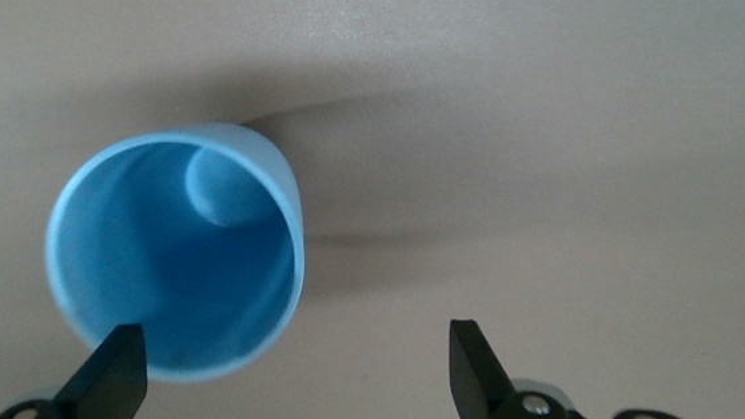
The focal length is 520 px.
**Tell the distance of the fingers tips to the cup near 175,235. [cm] Roughly is fine.**
10 centimeters

